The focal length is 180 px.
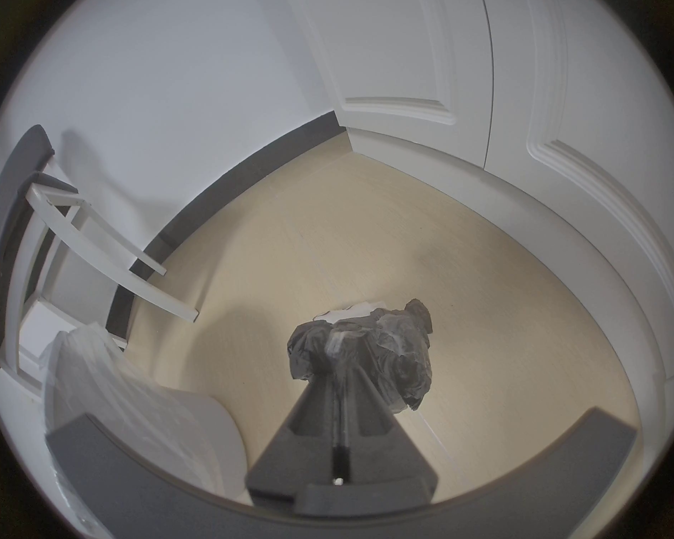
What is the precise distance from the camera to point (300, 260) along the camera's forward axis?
1.053ft

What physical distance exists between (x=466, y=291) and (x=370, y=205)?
22.8 cm

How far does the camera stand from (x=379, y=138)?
1.131 ft

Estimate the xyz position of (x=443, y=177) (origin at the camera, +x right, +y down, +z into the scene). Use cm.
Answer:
(18.2, -15.8, 26.9)

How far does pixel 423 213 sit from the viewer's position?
0.289 metres

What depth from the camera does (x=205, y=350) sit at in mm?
284

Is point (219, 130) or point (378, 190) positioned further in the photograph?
point (219, 130)

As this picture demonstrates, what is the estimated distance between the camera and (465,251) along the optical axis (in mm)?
230

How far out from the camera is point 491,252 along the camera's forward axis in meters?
0.215

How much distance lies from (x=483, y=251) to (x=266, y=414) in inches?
14.76

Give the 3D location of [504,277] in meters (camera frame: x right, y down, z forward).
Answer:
(0.222, 0.011, 0.191)

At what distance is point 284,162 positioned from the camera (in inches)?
23.68

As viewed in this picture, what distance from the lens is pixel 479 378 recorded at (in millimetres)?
149

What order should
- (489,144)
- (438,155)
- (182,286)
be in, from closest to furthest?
(489,144)
(438,155)
(182,286)

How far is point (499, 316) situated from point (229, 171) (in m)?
0.772

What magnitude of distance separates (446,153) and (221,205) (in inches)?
27.31

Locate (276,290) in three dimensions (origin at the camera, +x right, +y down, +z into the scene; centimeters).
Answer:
(-10.2, 3.5, 30.2)

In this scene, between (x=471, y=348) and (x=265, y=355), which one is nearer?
(x=471, y=348)

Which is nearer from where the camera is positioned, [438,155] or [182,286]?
[438,155]

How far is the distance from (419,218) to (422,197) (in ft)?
0.180

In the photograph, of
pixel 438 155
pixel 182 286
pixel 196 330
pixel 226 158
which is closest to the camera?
pixel 438 155

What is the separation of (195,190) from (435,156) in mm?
701

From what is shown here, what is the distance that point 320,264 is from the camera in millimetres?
301
